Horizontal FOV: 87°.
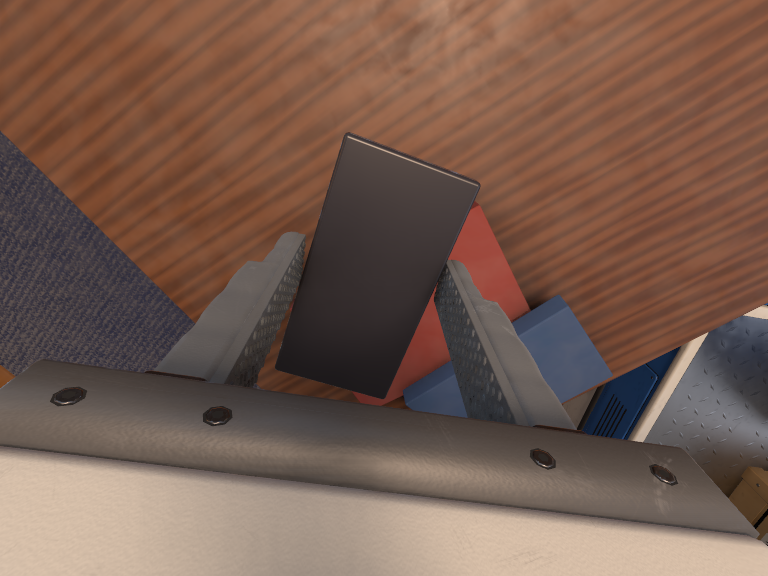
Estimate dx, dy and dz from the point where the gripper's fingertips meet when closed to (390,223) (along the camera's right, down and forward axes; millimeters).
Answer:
(9, -20, -20)

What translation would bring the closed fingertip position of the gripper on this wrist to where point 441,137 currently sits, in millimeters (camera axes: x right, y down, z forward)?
(60, -132, 174)

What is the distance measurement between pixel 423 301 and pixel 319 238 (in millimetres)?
61

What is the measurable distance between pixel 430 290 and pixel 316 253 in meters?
0.059

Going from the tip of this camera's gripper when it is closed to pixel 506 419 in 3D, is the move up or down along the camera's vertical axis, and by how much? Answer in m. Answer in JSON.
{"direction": "down", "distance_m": 0.044}

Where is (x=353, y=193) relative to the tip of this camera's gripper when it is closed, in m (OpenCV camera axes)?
(-0.008, -0.032, -0.026)

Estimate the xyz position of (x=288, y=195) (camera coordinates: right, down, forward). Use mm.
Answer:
(-95, -92, 402)

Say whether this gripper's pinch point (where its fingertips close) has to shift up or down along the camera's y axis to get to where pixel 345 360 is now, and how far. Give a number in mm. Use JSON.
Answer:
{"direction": "down", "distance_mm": 50}

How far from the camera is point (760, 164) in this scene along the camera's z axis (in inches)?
15.65

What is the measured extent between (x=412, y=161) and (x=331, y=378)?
12.3cm

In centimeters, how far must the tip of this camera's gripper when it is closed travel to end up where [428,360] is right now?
26.6

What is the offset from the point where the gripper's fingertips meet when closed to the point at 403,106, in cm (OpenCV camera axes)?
(2.4, -15.6, 16.2)

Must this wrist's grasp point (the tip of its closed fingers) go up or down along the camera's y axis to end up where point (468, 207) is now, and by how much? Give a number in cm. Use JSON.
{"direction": "up", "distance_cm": 2.7}

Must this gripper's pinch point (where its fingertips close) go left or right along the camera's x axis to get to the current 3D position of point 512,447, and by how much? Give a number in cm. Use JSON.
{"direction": "right", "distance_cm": 3.0}

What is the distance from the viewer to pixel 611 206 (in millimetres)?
412

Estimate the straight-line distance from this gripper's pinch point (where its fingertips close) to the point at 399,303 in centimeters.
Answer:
2.3

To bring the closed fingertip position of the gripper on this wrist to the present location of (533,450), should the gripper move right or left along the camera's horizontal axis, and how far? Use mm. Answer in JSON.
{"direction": "right", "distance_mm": 34}

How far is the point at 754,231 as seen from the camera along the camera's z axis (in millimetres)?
426

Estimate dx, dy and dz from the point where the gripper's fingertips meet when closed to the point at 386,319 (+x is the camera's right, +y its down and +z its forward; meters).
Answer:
(0.007, 0.026, 0.001)

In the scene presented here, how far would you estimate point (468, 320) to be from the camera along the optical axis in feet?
0.489
